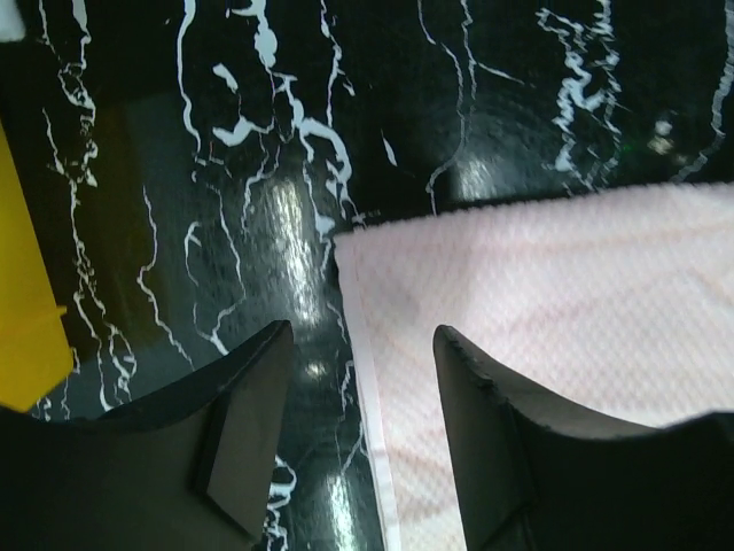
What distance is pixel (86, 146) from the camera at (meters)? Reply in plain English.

It's 0.182 meters away.

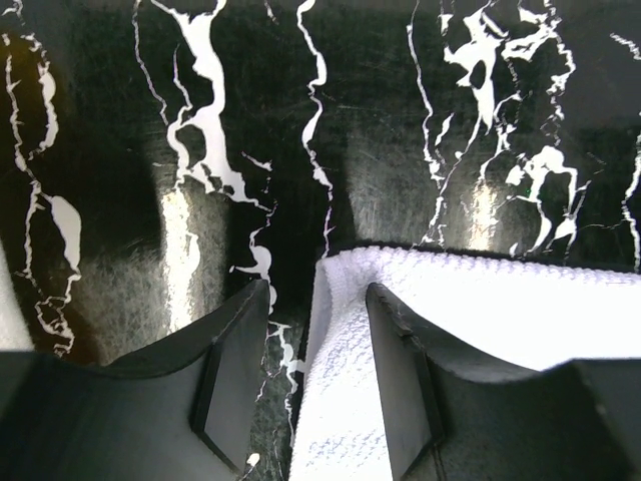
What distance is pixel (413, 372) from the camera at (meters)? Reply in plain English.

It's 0.081 meters away.

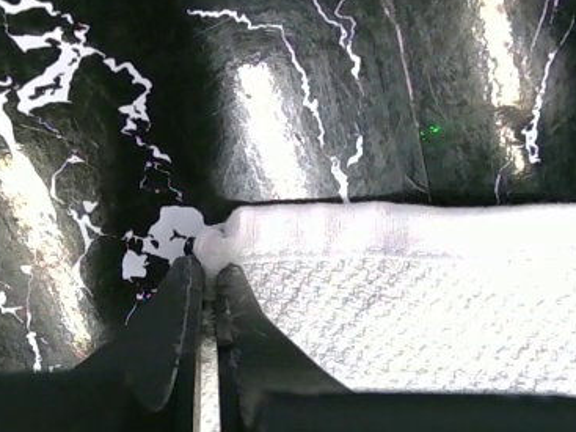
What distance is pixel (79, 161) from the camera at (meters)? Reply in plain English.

It's 0.137 meters away.

